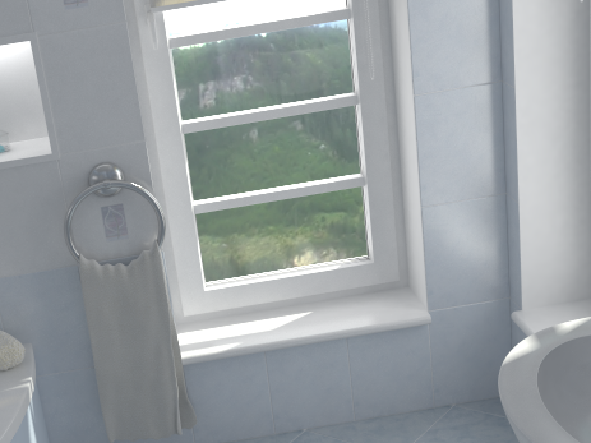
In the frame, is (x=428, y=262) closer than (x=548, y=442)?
No

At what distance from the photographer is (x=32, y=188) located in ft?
10.3

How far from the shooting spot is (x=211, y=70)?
3339 mm

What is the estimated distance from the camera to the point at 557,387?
210cm

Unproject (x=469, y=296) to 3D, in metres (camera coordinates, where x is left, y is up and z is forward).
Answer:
(-0.52, -0.23, 3.50)

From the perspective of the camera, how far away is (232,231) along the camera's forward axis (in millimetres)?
3511

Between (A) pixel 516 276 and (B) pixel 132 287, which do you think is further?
(A) pixel 516 276

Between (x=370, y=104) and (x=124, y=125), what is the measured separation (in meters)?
0.76

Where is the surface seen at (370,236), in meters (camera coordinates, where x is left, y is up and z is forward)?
(-0.23, -0.05, 3.58)

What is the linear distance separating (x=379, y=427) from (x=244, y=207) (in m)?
0.80

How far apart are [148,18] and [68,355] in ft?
3.33

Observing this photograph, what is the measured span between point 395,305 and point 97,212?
0.98 m

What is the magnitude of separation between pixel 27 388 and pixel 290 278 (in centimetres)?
95

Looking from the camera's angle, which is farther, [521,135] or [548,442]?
[521,135]

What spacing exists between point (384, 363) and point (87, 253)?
0.98m

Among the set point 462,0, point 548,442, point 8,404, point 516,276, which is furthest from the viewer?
point 516,276

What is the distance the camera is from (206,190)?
3451 mm

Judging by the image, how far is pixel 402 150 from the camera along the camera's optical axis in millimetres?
3475

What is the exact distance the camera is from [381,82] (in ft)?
11.2

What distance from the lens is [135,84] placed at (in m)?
3.10

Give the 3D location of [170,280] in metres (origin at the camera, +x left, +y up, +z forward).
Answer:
(0.39, -0.18, 3.53)

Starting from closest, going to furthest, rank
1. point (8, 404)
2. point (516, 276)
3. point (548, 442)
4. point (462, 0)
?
point (548, 442) < point (8, 404) < point (462, 0) < point (516, 276)

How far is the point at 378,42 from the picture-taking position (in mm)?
3388
